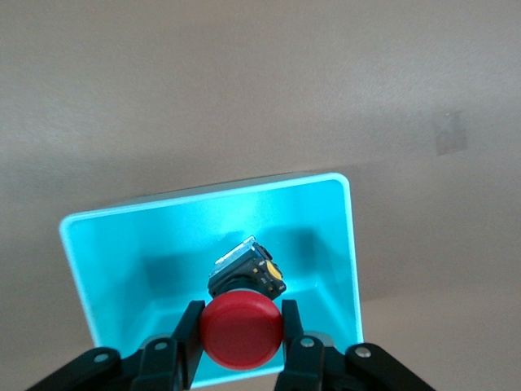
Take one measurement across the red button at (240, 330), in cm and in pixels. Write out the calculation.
Actual size ~ 3.6 cm
Opposite edges: (240, 291), (240, 369)
Apparent size = 369 - 291 = 78 px
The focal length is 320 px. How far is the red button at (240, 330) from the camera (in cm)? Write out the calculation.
Depth = focal length * actual size / apparent size = 320 * 3.6 / 78 = 14.8 cm
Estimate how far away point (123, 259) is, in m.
0.210
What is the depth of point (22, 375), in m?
0.252
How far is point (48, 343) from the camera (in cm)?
24.8
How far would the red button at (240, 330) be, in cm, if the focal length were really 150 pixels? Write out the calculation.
Depth = focal length * actual size / apparent size = 150 * 3.6 / 78 = 6.9 cm
